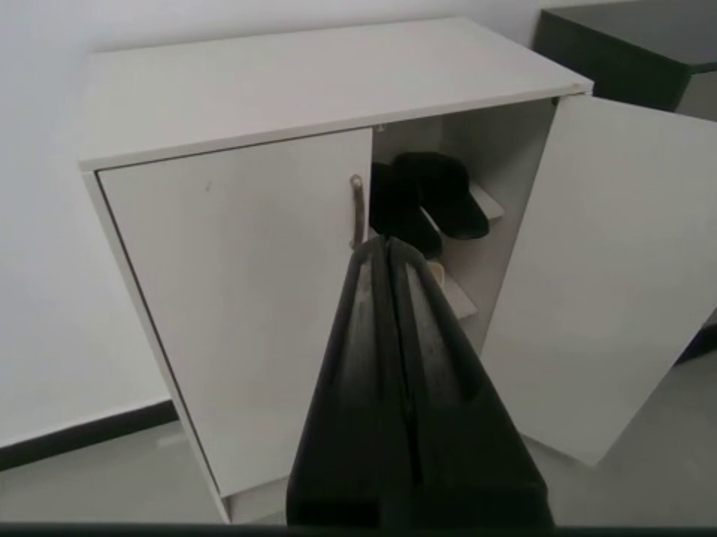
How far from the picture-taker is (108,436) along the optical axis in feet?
3.298

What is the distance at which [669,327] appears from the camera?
2.127 ft

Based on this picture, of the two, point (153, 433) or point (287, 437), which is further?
point (153, 433)

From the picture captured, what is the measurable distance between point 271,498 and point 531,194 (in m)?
0.706

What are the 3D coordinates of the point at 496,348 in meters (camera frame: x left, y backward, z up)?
(-0.231, -0.828, -0.135)

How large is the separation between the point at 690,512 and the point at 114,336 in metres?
1.246

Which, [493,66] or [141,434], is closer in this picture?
[493,66]

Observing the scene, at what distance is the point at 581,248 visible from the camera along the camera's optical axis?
2.113ft

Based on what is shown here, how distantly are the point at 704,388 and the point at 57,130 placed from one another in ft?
4.888

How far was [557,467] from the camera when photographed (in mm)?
1092

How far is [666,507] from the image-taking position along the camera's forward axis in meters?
1.070

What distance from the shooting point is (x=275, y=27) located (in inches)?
25.36

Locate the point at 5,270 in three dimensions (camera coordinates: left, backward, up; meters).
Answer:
(0.526, -0.712, -0.003)

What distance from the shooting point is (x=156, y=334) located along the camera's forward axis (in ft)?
1.664

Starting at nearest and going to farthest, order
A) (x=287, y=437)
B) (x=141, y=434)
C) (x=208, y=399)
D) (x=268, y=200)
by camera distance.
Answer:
(x=268, y=200) → (x=208, y=399) → (x=287, y=437) → (x=141, y=434)

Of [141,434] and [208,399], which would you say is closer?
[208,399]

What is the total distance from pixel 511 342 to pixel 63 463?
0.914 meters

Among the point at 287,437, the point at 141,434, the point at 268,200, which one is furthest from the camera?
the point at 141,434

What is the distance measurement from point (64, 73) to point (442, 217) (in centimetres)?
51.4

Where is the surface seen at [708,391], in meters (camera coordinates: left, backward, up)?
(-0.871, -1.231, -0.308)

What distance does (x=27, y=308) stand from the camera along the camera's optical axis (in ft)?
2.500

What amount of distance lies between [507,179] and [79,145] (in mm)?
534

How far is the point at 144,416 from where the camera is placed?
1.008 metres
